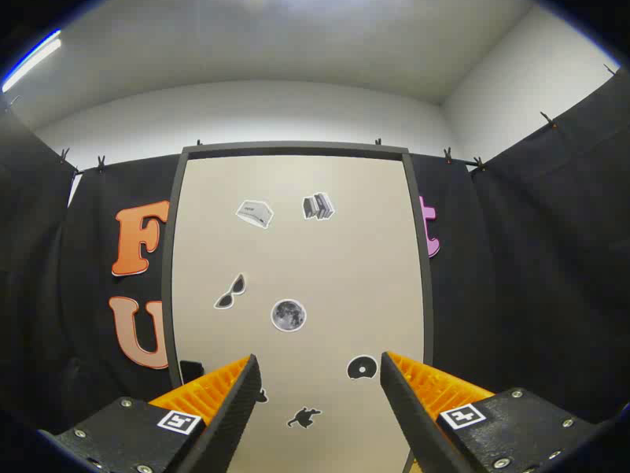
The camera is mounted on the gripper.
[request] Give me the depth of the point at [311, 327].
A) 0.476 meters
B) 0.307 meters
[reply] B) 0.307 meters
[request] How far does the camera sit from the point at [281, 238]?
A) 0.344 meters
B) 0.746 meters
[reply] A) 0.344 meters
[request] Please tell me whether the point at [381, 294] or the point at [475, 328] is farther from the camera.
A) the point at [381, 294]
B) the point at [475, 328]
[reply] B) the point at [475, 328]
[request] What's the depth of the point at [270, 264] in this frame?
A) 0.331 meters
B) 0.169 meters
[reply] A) 0.331 meters
